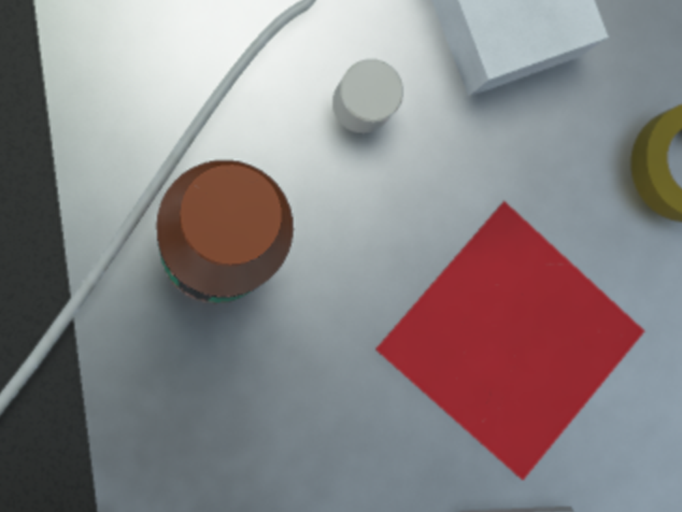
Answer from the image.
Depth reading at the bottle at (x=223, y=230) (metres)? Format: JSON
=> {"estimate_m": 0.366}
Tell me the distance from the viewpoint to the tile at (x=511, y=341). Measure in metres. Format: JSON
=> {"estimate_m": 0.512}
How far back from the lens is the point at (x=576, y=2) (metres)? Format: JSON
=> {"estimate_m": 0.492}
